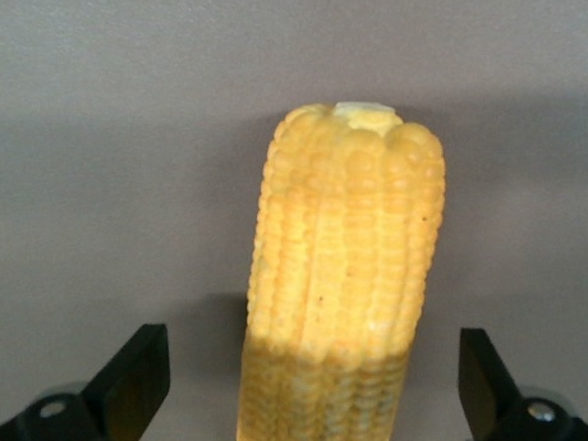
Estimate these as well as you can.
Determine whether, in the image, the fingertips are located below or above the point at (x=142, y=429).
Above
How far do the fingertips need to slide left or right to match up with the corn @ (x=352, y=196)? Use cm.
Right: 1.1 cm
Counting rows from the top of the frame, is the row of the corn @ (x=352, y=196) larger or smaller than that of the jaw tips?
Smaller
